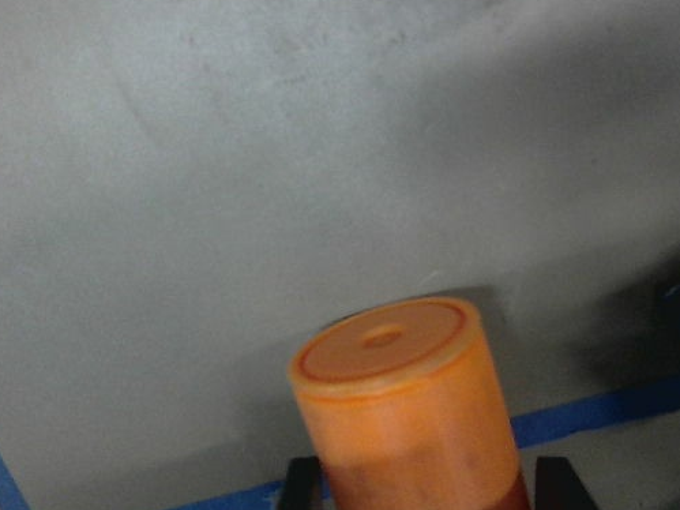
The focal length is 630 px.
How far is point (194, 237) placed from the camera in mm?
168

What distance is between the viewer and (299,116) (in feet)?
0.512

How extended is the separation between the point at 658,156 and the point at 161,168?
4.83 inches

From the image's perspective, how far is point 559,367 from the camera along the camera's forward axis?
0.539 ft

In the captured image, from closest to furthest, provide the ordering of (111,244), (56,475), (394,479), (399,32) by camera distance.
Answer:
(394,479), (399,32), (111,244), (56,475)

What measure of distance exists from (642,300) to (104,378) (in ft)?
0.485

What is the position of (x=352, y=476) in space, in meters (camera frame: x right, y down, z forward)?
(0.003, 0.046, 0.130)

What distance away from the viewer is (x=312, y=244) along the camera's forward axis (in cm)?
16.4

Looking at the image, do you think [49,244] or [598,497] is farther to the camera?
[49,244]

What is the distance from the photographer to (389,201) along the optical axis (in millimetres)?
159

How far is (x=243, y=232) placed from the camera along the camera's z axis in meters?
0.166

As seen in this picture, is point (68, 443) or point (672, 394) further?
point (68, 443)

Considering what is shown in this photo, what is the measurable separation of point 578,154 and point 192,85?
0.312 feet

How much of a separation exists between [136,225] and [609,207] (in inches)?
4.74

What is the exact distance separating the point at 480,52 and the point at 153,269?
10.0 centimetres

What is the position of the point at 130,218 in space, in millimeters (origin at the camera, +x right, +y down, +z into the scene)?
(-55, -9, 169)

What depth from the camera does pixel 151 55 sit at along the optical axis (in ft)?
0.515

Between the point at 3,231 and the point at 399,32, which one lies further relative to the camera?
the point at 3,231

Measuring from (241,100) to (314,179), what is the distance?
2.6 cm

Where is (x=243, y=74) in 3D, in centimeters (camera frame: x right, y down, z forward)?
(-2.3, -4.4, 15.5)

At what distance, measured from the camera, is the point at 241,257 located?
0.168m

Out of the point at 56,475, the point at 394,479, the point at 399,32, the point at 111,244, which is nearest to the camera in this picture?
the point at 394,479

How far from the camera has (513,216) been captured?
0.510ft
